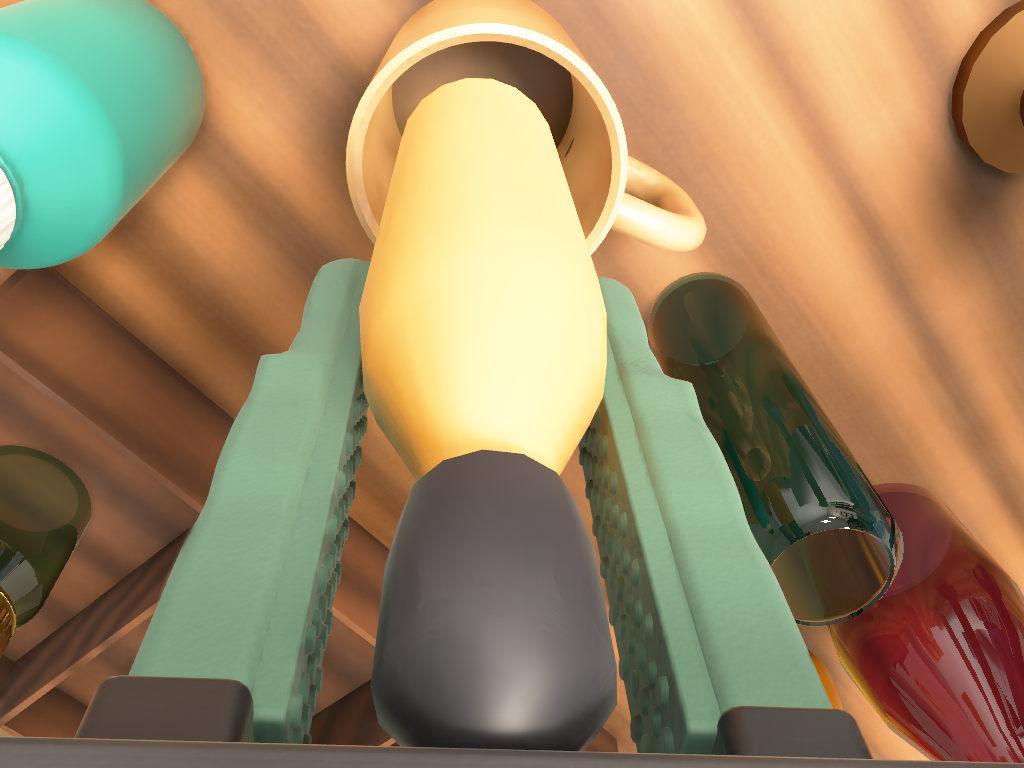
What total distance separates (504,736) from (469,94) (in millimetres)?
148

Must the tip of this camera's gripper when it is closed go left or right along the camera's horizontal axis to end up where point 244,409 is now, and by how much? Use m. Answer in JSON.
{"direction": "left", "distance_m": 0.027}

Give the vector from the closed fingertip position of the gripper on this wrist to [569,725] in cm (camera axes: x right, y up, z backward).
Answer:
(1.1, -3.9, 10.0)

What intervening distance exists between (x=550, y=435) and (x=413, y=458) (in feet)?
0.05

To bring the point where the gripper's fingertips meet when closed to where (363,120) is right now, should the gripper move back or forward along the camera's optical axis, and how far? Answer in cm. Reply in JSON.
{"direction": "forward", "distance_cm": 5.3}

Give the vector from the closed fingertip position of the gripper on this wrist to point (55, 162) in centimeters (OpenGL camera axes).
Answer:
(-9.9, 3.8, -4.2)

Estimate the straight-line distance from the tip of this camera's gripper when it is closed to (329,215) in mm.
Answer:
172

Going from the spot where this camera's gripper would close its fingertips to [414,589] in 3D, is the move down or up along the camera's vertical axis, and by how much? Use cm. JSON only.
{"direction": "down", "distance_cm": 3.0}

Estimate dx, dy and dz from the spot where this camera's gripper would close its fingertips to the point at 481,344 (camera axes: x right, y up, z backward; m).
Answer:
(0.004, -0.009, 0.066)

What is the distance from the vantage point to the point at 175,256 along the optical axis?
32.7 cm

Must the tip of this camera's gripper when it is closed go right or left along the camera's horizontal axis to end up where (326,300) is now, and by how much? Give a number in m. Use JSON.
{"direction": "left", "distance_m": 0.023}

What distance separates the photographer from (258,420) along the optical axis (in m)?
0.11

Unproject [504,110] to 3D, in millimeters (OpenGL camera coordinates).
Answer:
(-1, 54, -176)

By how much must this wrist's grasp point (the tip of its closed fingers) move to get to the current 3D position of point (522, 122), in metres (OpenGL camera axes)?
(0.009, 0.037, -0.006)

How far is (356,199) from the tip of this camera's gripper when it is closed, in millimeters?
79

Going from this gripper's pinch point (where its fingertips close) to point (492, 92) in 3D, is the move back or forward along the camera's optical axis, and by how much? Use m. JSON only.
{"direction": "forward", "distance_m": 0.020}

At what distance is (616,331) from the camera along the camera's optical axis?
145mm

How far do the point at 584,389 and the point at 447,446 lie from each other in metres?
0.02

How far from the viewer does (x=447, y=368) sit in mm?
100

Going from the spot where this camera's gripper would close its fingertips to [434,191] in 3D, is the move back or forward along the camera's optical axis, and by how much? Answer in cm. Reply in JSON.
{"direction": "back", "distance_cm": 3.5}
